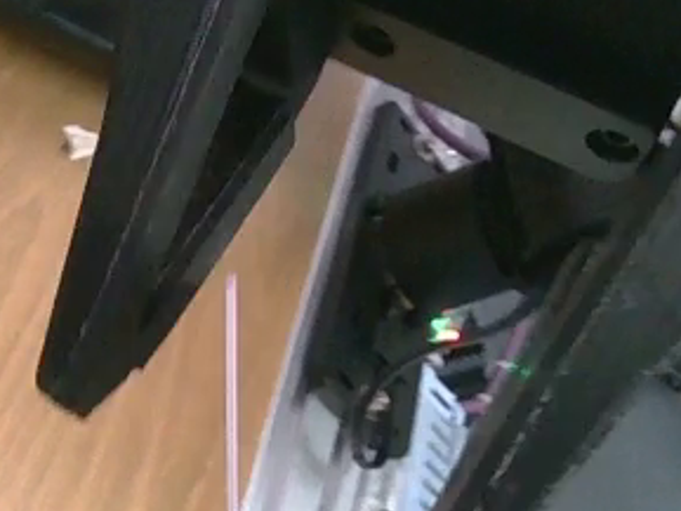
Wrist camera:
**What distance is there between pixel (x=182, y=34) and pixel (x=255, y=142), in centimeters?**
Around 4.1cm.

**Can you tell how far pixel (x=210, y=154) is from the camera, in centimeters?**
Around 13.1cm.

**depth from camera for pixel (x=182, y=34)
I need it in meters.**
Around 0.099m.

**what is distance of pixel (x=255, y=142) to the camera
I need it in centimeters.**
Around 14.0cm.

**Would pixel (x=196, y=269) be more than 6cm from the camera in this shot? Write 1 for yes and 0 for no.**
1

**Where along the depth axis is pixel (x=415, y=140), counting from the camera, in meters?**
Around 0.541m.

